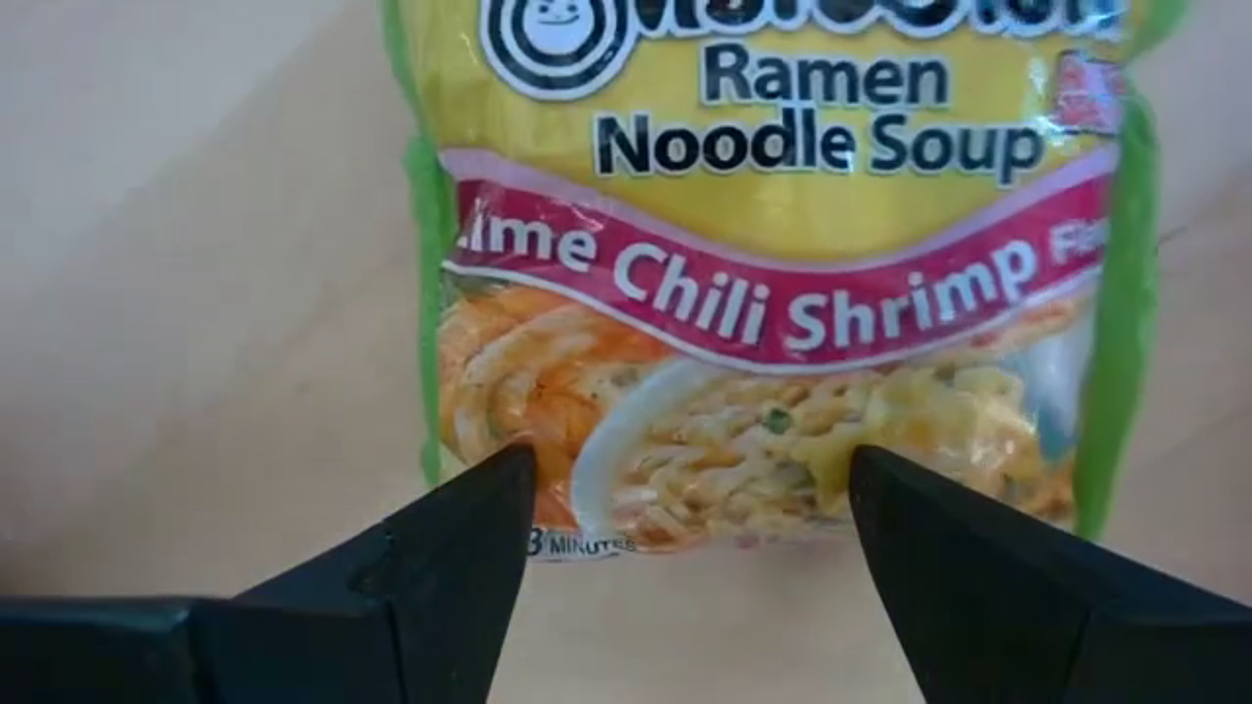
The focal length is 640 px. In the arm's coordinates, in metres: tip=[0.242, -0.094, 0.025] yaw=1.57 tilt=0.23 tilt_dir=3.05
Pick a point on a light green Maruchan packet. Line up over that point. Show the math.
Light green Maruchan packet: at (783, 255)
Where the gripper would land: (688, 464)
Error right in the image: about 0.015 m
Error up in the image: about 0.036 m
Image right, in the arm's axes = (cos(yaw), sin(yaw)) = (cos(1.57), sin(1.57)) = (0.001, 1.000)
Image up, in the arm's axes = (-sin(yaw), cos(yaw)) = (-1.000, 0.001)
Move = error right * image right + error up * image up = 0.015 * (0.001, 1.000) + 0.036 * (-1.000, 0.001) = (-0.036, 0.015) m
Goal = tip + move = (0.242, -0.094) + (-0.036, 0.015) = (0.206, -0.079) m
Length of the move = sqrt((-0.036)^2 + 0.015^2) = 0.039 m
Lined up before the move (within 0.02 m)? 0.039 >= 0.02, so no
